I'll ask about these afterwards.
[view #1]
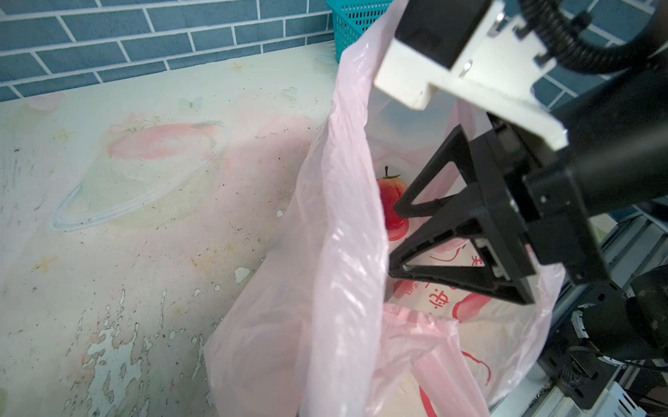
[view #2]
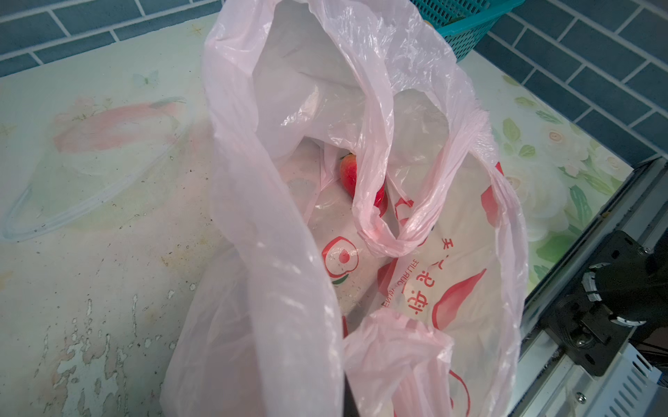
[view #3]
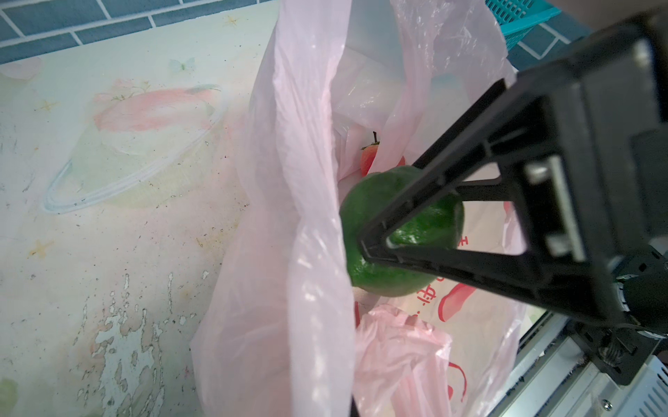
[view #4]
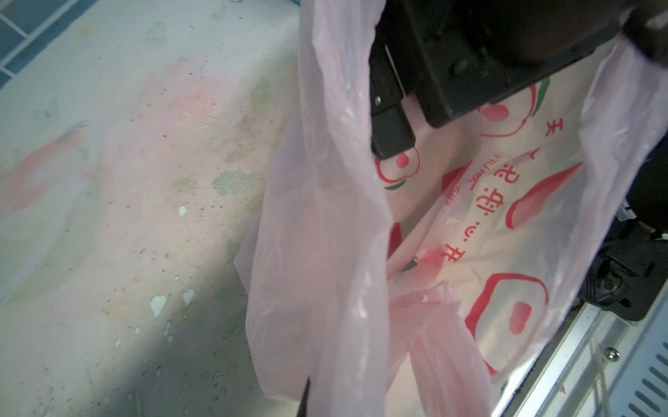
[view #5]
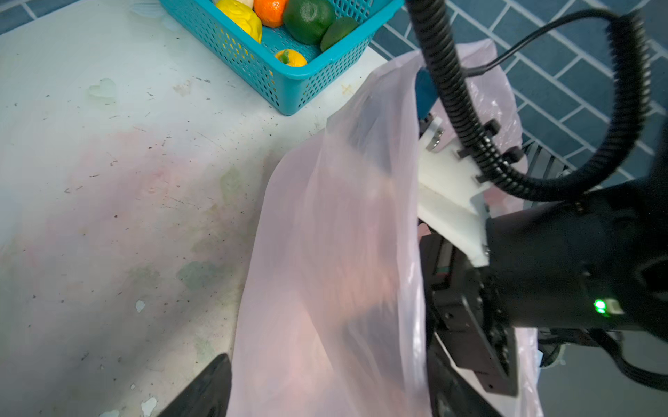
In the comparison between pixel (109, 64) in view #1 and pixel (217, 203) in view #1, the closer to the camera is pixel (217, 203) in view #1.
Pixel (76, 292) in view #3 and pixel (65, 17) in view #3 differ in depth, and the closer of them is pixel (76, 292) in view #3.
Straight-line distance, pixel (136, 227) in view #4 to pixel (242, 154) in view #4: 15cm.
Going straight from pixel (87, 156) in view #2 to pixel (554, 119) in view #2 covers 77cm.
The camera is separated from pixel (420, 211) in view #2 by 18cm.
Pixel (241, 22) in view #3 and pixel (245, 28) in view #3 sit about 2cm from each other.
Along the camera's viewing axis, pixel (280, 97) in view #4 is 30cm out.
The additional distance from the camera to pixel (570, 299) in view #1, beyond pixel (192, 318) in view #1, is 6cm.
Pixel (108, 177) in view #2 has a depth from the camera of 32cm.
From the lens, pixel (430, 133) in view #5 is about 12cm away.
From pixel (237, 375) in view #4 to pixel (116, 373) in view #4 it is 13cm.
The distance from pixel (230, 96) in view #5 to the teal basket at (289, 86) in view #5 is 12cm.
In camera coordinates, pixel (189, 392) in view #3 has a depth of 23cm.
